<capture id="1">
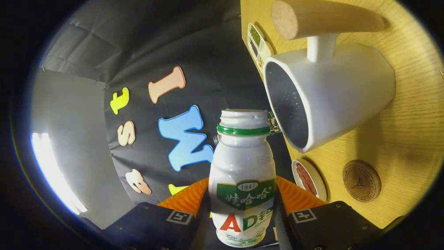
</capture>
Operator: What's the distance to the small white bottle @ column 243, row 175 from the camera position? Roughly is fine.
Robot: 0.09 m.
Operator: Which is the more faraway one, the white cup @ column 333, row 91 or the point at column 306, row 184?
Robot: The point at column 306, row 184.
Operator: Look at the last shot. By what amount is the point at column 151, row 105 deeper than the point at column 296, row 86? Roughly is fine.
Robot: 0.79 m.
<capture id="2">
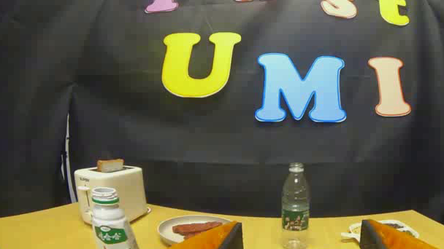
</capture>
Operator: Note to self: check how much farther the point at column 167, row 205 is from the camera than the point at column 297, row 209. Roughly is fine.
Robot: 0.41 m.
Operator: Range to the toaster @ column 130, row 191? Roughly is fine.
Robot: 0.60 m.
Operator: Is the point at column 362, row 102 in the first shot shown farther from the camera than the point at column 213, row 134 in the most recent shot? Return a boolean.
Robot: False
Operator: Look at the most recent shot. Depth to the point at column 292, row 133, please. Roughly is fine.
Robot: 0.82 m.
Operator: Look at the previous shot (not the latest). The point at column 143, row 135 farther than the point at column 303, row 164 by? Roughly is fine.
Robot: 0.52 m.
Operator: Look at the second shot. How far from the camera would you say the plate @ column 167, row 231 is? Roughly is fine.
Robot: 0.52 m.
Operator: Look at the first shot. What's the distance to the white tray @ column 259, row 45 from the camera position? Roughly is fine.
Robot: 0.37 m.
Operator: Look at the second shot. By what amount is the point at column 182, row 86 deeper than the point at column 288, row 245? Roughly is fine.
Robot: 0.48 m.
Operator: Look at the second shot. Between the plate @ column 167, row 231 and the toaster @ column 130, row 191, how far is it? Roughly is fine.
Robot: 0.16 m.
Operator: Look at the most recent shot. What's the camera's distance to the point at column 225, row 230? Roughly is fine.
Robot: 0.13 m.
